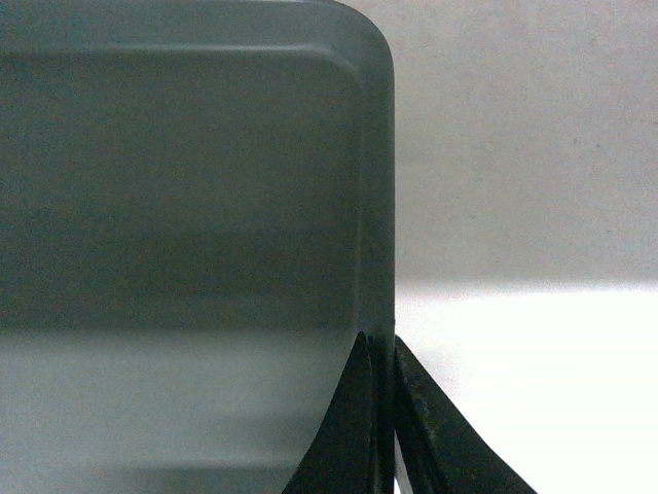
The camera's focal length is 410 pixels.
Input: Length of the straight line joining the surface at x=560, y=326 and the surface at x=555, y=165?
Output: 86 millimeters
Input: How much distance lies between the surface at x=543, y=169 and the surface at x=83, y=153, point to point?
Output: 204 millimeters
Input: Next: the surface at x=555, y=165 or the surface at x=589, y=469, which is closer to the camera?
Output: The surface at x=589, y=469
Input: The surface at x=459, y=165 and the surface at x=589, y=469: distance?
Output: 145 millimeters
